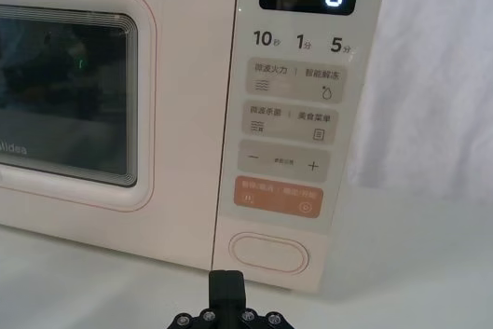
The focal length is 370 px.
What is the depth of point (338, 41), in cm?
20.5
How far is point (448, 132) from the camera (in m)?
0.502
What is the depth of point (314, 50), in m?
0.209
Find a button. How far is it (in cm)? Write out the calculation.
Pixel: (252, 249)
Edges: (229, 246), (309, 260)
Span in pixels = sqrt((309 - 229)^2 + (260 - 246)^2) = 81 px
Real span ≈ 5.7 cm
Depth = focal length * real span / span in pixels = 370 * 5.7 / 81 = 26.0 cm
